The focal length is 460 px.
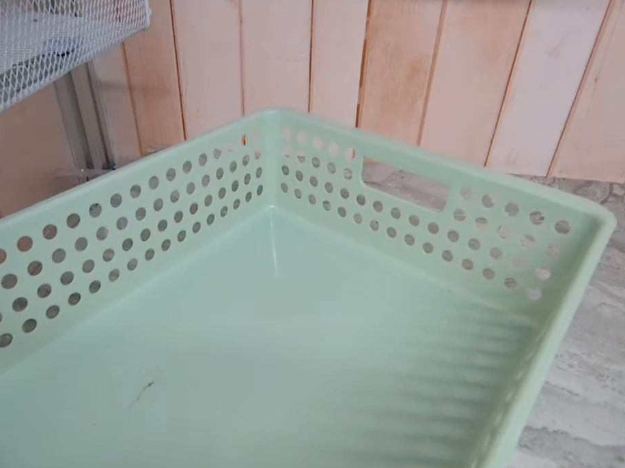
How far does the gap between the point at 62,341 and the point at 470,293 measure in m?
0.267

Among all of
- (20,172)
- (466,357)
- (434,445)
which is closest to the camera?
(434,445)

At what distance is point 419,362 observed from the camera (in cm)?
27.8

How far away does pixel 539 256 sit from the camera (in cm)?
28.4

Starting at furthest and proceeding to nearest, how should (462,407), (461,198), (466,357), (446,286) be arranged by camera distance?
(446,286)
(461,198)
(466,357)
(462,407)

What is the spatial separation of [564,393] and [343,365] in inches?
5.03

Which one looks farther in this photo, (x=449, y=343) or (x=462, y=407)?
(x=449, y=343)

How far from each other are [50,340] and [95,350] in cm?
2.8

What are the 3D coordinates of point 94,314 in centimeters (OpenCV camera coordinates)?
(-14.1, 4.9, 28.5)

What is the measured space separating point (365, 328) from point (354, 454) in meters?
0.087

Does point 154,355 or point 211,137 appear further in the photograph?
point 211,137

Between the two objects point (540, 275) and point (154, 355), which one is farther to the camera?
point (540, 275)

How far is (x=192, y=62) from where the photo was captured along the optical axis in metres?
0.479

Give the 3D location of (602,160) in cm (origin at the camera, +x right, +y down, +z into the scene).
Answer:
(29.0, -6.5, 49.2)

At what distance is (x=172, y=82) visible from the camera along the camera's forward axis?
490 mm

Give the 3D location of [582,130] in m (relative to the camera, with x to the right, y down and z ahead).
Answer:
(0.263, -0.091, 0.481)

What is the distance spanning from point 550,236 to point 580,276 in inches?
2.59

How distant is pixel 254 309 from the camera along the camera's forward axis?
304mm

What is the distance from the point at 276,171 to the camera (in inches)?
15.39

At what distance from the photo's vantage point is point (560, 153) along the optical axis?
19.37 inches

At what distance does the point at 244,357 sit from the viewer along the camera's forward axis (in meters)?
0.271

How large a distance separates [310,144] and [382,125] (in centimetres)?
15.4

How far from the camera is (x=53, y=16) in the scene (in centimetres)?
28.2
